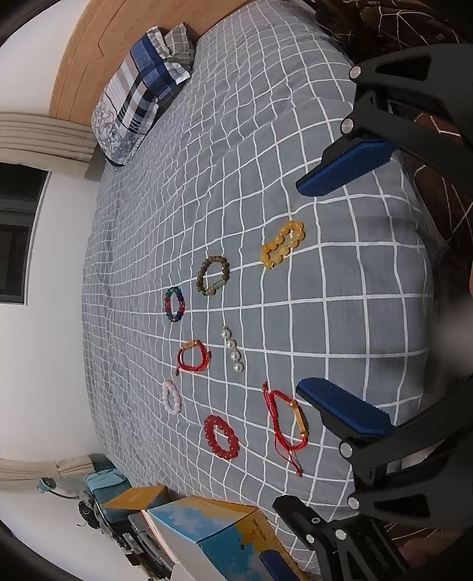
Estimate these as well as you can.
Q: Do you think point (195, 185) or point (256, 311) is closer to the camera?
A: point (256, 311)
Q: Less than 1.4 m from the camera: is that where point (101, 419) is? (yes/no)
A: yes
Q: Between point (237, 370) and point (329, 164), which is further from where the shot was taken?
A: point (237, 370)
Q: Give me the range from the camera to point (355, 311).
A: 0.168 m
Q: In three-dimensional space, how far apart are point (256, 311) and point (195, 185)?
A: 0.263 m
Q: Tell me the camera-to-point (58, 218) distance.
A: 0.931 m
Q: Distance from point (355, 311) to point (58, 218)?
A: 1.404 m
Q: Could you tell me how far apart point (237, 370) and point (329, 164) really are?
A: 0.243 m
